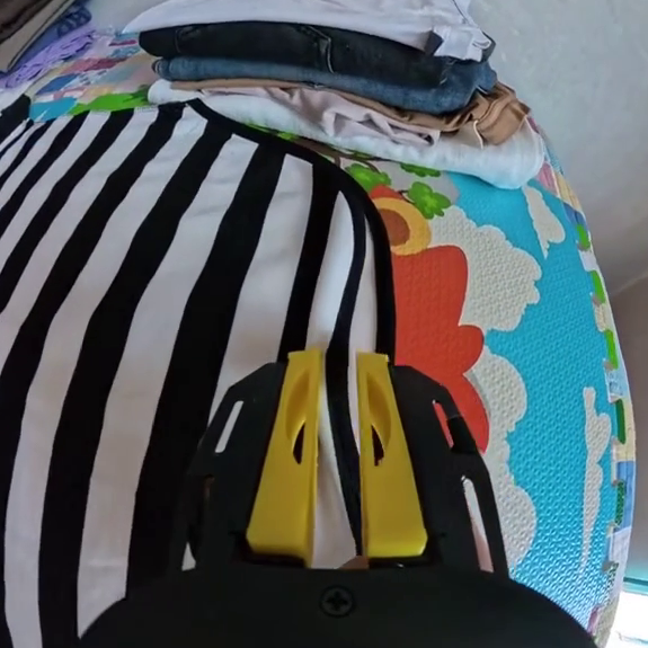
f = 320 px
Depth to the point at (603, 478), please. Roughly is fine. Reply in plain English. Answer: Seen from the camera, the point at (603, 478) lies at a depth of 233 mm.
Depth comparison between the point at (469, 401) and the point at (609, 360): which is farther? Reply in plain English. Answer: Depth comparison of the point at (469, 401) and the point at (609, 360): the farther is the point at (609, 360).
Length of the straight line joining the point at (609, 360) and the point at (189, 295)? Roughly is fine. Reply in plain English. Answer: Between the point at (609, 360) and the point at (189, 295), the distance is 476 mm.
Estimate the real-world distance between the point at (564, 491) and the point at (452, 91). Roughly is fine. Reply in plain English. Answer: The distance separating the point at (564, 491) and the point at (452, 91) is roughly 442 mm.
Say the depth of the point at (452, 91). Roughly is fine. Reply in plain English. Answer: The depth of the point at (452, 91) is 296 mm.
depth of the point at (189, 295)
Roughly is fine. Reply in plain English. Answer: From the viewpoint of this photo, the point at (189, 295) is 259 mm away.
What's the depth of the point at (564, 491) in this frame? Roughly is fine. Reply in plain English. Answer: The point at (564, 491) appears at a camera distance of 225 mm.
